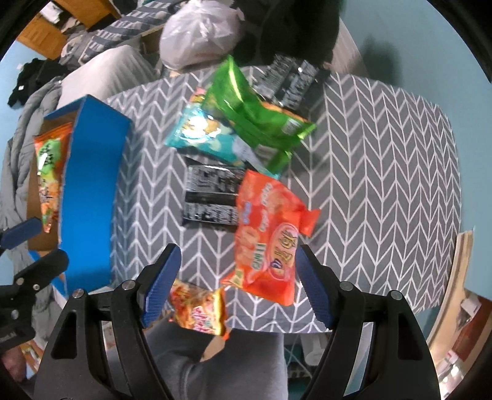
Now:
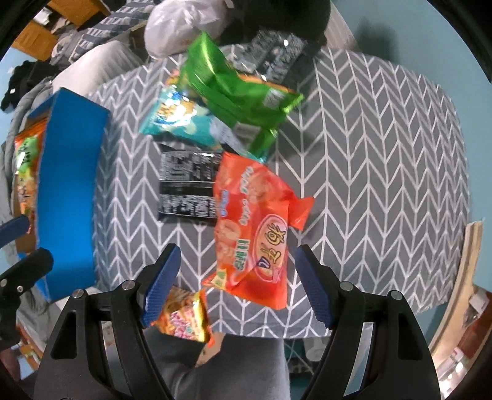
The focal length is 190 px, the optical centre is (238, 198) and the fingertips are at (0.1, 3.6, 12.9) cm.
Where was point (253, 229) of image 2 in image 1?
[269, 235]
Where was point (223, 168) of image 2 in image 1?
[246, 183]
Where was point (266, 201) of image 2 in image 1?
[282, 212]
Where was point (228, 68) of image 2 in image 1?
[253, 95]
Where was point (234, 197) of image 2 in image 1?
[256, 208]
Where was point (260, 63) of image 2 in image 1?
[277, 89]
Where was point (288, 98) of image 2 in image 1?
[303, 127]
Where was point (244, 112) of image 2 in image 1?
[265, 136]
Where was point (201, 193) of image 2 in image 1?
[224, 203]
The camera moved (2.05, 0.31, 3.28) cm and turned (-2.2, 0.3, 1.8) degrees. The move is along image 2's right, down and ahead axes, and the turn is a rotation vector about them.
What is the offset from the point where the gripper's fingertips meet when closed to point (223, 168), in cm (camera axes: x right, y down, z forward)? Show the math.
Match in image 1: (246, 183)
Lens distortion: small
Without the rotation = (246, 183) rotated by (2.2, -0.3, -1.8) degrees = (244, 175)
Parallax in x = 244 − 223 = 21 px
Pixels from centre = 244 − 238 = 6 px
Depth = (focal length × move right − pixels from centre × move ahead) / parallax = (190 × 2.05 − 6 × 3.28) / 21 = (389.5 − 19.68) / 21 = 369.82 / 21 = 17.6 cm
Right of the camera = (x − centre x) × depth / focal length = (223 − 238) × 17.6 / 190 = -1.4 cm
Down from the camera = (y − centre y) × depth / focal length = (168 − 198) × 17.6 / 190 = -2.8 cm
From the fingertips = (right, down, depth) − fingertips = (-1.4, -2.8, 17.6) − (0.1, 3.6, 12.9) = (-1.5, -6.4, 4.7) cm
Is that point where the fingertips would close? no
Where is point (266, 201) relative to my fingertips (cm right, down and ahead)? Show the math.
Match in image 1: (282, 212)
Lens distortion: small
Without the rotation = (282, 212) rotated by (2.2, -0.3, -1.8) degrees = (281, 203)
Parallax in x = 281 − 266 = 15 px
Pixels from centre = 281 − 238 = 43 px
Depth = (focal length × move right − pixels from centre × move ahead) / parallax = (190 × 2.05 − 43 × 3.28) / 15 = (389.5 − 141.04) / 15 = 248.46 / 15 = 16.6 cm
Right of the camera = (x − centre x) × depth / focal length = (266 − 238) × 16.6 / 190 = 2.4 cm
Down from the camera = (y − centre y) × depth / focal length = (201 − 198) × 16.6 / 190 = 0.3 cm
From the fingertips = (right, down, depth) − fingertips = (2.4, 0.3, 16.6) − (0.1, 3.6, 12.9) = (2.3, -3.3, 3.7) cm
Is that point where the fingertips would close? no
